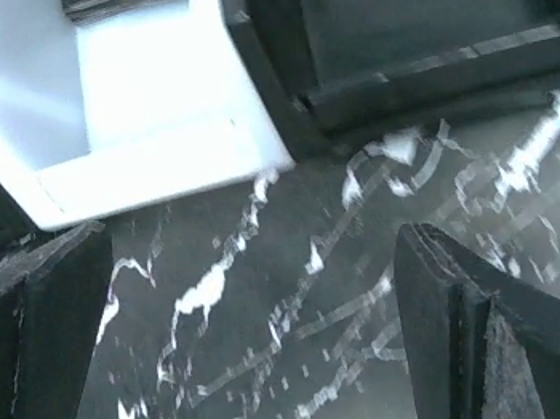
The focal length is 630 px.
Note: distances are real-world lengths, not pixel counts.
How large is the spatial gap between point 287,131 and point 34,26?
14.1 centimetres

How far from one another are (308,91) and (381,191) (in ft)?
0.187

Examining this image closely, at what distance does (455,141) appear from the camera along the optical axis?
254 mm

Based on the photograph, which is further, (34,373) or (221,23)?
(221,23)

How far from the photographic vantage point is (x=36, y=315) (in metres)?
0.104

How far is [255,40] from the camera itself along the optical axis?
21.1 centimetres

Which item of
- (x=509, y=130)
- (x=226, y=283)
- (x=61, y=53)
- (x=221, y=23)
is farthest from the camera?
(x=61, y=53)

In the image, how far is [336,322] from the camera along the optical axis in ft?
0.868

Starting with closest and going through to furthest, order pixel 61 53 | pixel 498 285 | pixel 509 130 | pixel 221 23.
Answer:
pixel 498 285
pixel 221 23
pixel 509 130
pixel 61 53

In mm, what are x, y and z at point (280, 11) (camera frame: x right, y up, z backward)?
(0, 79, -245)

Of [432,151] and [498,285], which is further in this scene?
[432,151]

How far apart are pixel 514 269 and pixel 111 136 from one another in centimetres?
19.4

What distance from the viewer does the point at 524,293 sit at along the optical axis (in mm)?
97

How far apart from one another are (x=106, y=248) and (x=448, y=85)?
0.452ft

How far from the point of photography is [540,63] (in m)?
0.213

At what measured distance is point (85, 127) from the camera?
12.29 inches

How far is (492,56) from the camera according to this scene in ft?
0.694

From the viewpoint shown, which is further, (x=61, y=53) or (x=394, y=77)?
(x=61, y=53)

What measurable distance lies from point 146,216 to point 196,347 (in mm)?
65

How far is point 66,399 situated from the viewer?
0.119m

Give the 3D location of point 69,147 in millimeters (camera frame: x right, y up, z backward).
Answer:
(-99, 29, -296)

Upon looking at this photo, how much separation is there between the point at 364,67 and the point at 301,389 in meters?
0.138

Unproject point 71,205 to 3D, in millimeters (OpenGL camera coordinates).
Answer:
(-91, 2, -274)
